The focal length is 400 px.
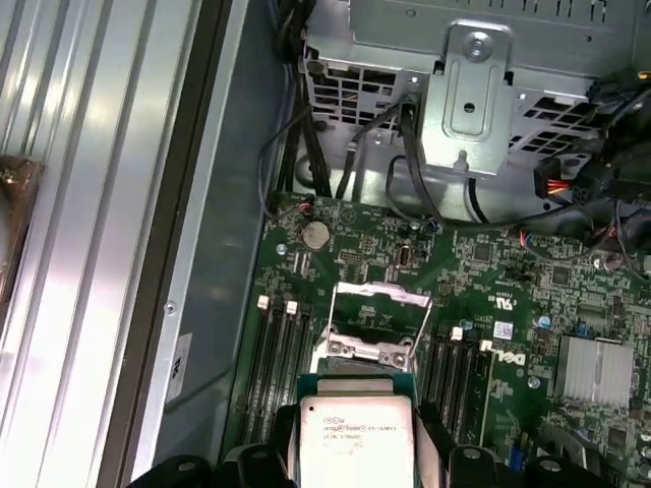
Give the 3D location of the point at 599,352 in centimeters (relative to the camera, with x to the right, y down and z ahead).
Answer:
(19.1, 7.1, 27.6)

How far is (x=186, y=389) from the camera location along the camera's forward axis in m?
0.203

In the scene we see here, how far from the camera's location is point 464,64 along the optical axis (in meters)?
0.225

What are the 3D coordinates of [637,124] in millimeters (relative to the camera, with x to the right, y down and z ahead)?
(177, -71, 224)

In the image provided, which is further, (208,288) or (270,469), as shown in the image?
(208,288)

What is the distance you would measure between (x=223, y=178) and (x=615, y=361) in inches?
11.26

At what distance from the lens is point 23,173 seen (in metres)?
0.329

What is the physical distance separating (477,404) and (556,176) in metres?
0.159

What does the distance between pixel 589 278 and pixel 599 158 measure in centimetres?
10.8

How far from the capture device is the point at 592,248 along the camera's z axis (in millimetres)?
286

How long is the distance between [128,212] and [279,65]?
17.5 cm

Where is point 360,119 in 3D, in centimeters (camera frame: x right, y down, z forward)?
(2.8, -9.9, 30.6)

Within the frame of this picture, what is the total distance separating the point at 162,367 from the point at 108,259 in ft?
0.735

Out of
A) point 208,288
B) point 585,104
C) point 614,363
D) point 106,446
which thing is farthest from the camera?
point 614,363

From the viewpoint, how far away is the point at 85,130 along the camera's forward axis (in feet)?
1.124

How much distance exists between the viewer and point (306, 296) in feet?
0.977

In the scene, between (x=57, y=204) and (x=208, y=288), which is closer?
(x=208, y=288)

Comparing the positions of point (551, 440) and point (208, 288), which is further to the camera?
point (551, 440)

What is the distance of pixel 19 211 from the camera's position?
327 mm

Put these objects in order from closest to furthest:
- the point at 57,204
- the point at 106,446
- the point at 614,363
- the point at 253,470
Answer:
the point at 253,470 → the point at 106,446 → the point at 614,363 → the point at 57,204

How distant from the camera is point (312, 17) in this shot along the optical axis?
23.5 cm

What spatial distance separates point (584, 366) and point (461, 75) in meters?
0.211

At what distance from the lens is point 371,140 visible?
32.1cm
